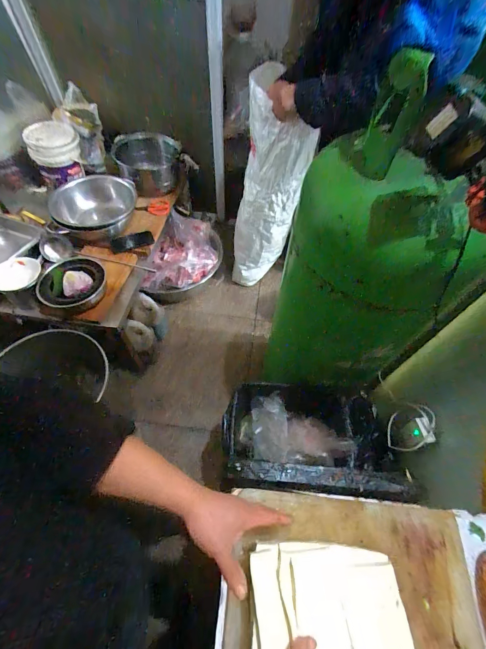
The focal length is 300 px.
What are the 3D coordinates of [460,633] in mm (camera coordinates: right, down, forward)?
(304, 432, 413)

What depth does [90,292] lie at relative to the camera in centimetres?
100.2

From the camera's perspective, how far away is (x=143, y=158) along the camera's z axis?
143.5cm

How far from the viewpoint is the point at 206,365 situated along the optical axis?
58.91 inches

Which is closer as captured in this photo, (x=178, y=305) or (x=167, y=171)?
(x=167, y=171)

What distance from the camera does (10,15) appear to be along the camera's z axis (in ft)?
4.082

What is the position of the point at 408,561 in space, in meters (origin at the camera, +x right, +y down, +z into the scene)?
(0.257, 0.366, 0.458)

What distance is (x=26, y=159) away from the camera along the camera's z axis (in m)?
1.381

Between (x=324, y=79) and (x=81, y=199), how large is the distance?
1.055 meters

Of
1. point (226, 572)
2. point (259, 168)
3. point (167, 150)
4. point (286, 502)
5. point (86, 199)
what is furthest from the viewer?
point (167, 150)

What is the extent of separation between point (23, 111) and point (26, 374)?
1.228m

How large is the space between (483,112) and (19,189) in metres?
1.668

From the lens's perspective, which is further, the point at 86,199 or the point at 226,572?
the point at 86,199

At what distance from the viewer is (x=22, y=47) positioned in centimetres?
134.2

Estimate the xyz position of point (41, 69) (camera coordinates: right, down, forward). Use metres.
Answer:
(-0.950, -1.201, 1.395)

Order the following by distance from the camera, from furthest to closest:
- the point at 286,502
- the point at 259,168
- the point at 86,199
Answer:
the point at 86,199 > the point at 259,168 > the point at 286,502

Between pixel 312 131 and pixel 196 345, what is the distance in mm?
1054

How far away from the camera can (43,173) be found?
1350 mm

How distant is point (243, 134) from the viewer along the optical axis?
2.069 meters

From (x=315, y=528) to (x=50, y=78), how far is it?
2.063m

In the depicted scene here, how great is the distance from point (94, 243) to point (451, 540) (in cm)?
137.4

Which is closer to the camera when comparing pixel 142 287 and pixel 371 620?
pixel 371 620

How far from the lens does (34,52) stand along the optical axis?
1360mm
